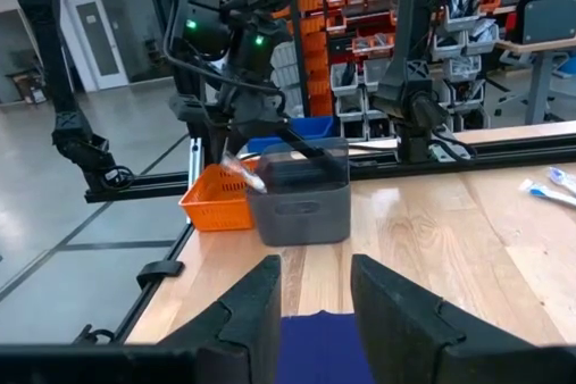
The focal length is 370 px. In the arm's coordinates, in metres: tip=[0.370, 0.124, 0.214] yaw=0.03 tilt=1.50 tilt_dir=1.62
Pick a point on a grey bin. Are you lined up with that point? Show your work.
Grey bin: pixel (301, 214)
Going straight down, the gripper lands: below the picture
Error right in the picture ≈ -0.012 m
Error up in the picture ≈ 0.324 m
Picture right, in the arm's axes = (cos(yaw), sin(yaw)) = (cos(0.03), sin(0.03)) = (1.000, 0.030)
Picture up, in the arm's axes = (-sin(yaw), cos(yaw)) = (-0.030, 1.000)
Move = error right × picture right + error up × picture up = -0.012 × (1.000, 0.030) + 0.324 × (-0.030, 1.000) = (-0.022, 0.324) m
New position = tip + move = (0.370, 0.124) + (-0.022, 0.324) = (0.348, 0.448) m
Length of the move = √((-0.022)² + 0.324²) = 0.325 m
Lined up (within 0.02 m)? 0.325 ≥ 0.02, so no
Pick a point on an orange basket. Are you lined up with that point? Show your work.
Orange basket: pixel (215, 206)
Going straight down, the gripper lands: below the picture
Error right in the picture ≈ -0.133 m
Error up in the picture ≈ 0.387 m
Picture right, in the arm's axes = (cos(yaw), sin(yaw)) = (cos(0.03), sin(0.03)) = (1.000, 0.030)
Picture up, in the arm's axes = (-sin(yaw), cos(yaw)) = (-0.030, 1.000)
Move = error right × picture right + error up × picture up = -0.133 × (1.000, 0.030) + 0.387 × (-0.030, 1.000) = (-0.145, 0.383) m
New position = tip + move = (0.370, 0.124) + (-0.145, 0.383) = (0.225, 0.507) m
Length of the move = √((-0.145)² + 0.383²) = 0.410 m
Lined up (within 0.02 m)? 0.410 ≥ 0.02, so no
